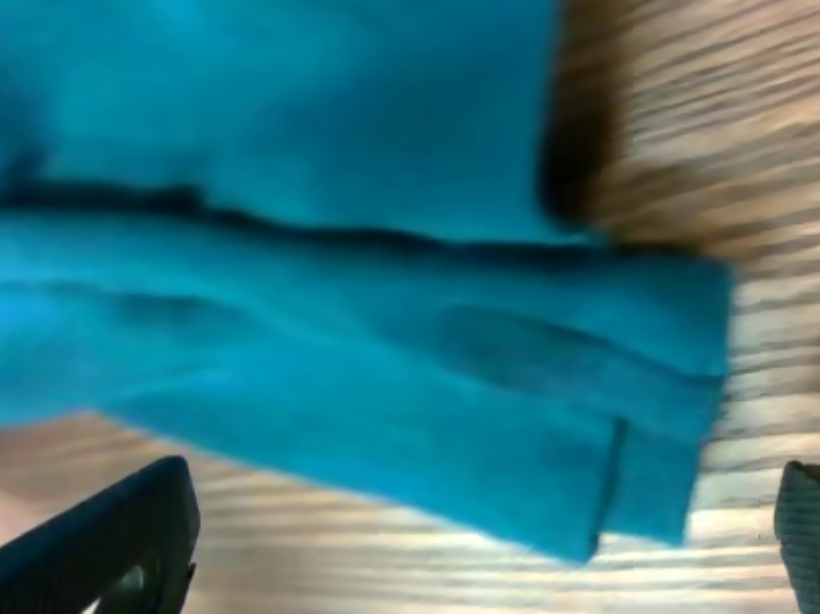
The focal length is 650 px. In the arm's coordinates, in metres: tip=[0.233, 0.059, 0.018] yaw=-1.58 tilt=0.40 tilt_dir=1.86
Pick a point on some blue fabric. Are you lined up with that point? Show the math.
Blue fabric: pixel (265, 56)
Where the gripper would land: (542, 403)
Offset right in the picture ~ -0.050 m
Offset up in the picture ~ 0.053 m
Picture right, in the arm's axes = (cos(yaw), sin(yaw)) = (cos(-1.58), sin(-1.58)) = (-0.009, -1.000)
Picture up, in the arm's axes = (-sin(yaw), cos(yaw)) = (1.000, -0.009)
Move = offset right * picture right + offset up * picture up = -0.050 * (-0.009, -1.000) + 0.053 * (1.000, -0.009) = (0.053, 0.050) m
New position = tip + move = (0.233, 0.059) + (0.053, 0.050) = (0.286, 0.109) m
Distance to move = sqrt(0.053**2 + 0.050**2) = 0.073 m
Lined up (within 0.02 m)? 0.073 >= 0.02, so no
